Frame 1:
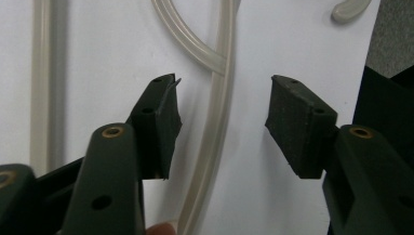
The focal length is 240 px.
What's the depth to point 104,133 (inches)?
3.0 in
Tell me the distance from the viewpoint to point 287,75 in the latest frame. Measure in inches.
5.2 in
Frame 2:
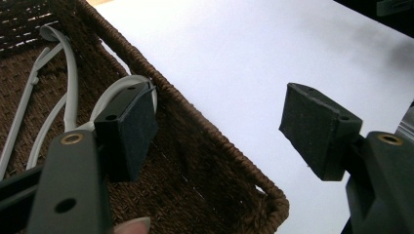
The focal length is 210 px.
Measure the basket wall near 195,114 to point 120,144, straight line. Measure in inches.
2.4 in
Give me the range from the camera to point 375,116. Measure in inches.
12.3 in
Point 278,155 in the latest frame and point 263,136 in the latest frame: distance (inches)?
1.2 in
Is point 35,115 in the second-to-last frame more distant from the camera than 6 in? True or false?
false
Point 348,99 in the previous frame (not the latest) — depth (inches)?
5.2 in
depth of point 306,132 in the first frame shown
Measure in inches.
3.2 in
